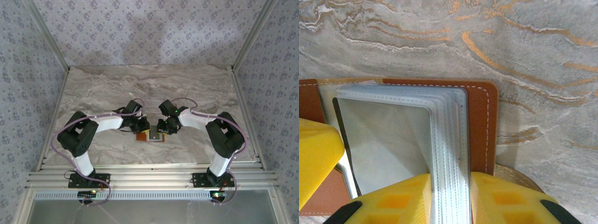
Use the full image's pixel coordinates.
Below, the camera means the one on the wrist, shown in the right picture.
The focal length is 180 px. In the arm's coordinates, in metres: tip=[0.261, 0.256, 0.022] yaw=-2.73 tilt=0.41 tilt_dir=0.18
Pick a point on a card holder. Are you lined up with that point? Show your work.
Card holder: pixel (479, 116)
Where the gripper would land: (451, 181)
Offset right in the picture ≈ 0.012 m
Offset up in the picture ≈ 0.035 m
Picture right, in the arm's axes = (cos(yaw), sin(yaw)) = (cos(-2.73), sin(-2.73)) = (-0.916, -0.400)
Picture up, in the arm's axes = (-sin(yaw), cos(yaw)) = (0.400, -0.916)
Move = offset right · picture right + offset up · picture up = 0.012 · (-0.916, -0.400) + 0.035 · (0.400, -0.916) = (0.003, -0.037) m
Target = tip + move = (0.261, 0.256) + (0.003, -0.037) = (0.264, 0.219) m
Length of the move = √(0.003² + (-0.037)²) = 0.037 m
Lined up (within 0.02 m)? 0.037 ≥ 0.02, so no
